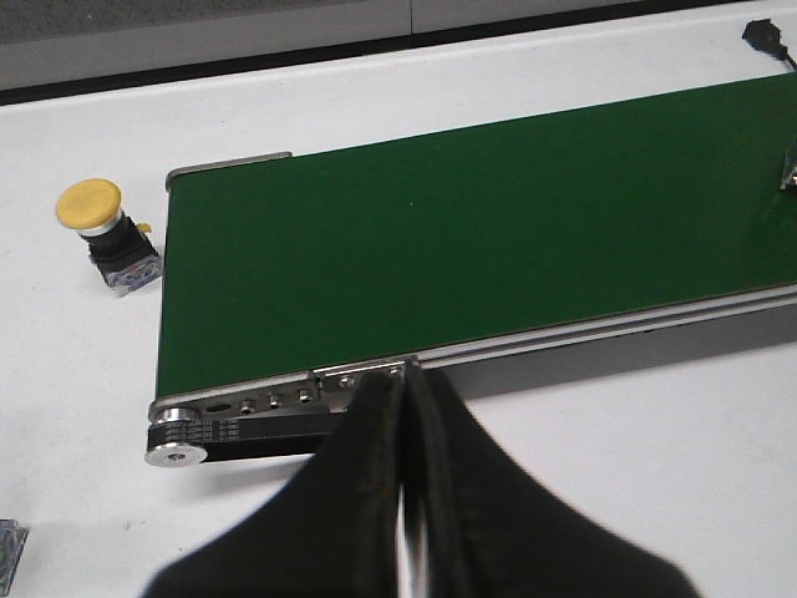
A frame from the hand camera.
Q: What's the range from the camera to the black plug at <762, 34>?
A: Estimated at 52.3 centimetres.
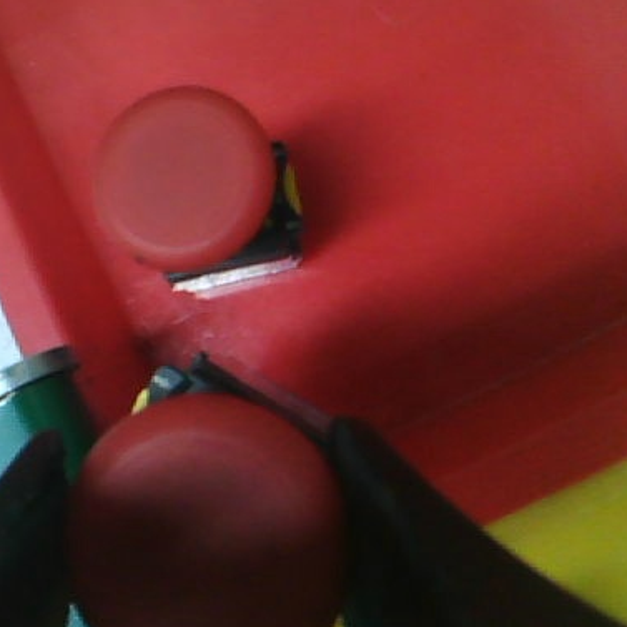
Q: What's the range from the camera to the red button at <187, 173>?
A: Estimated at 15.4 centimetres.
